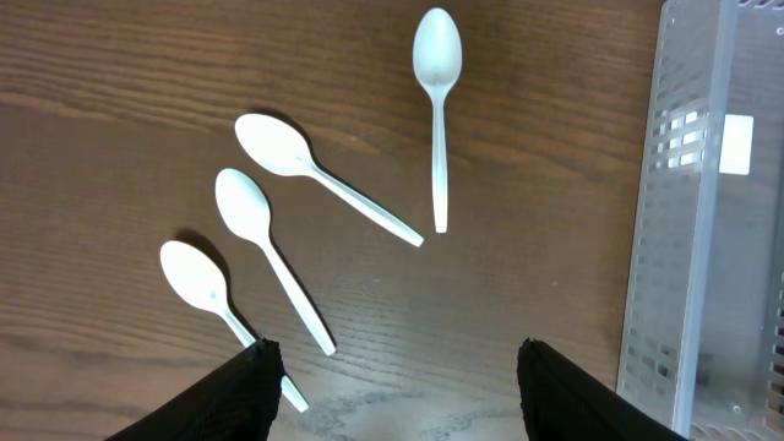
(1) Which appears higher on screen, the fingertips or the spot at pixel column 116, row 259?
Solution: the spot at pixel column 116, row 259
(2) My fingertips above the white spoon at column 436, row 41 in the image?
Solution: no
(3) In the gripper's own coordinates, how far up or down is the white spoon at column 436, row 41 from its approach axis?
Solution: up: 6.2cm
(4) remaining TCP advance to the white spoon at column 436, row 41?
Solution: about 25.7cm
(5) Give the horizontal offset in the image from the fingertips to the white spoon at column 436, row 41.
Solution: right: 3.1cm
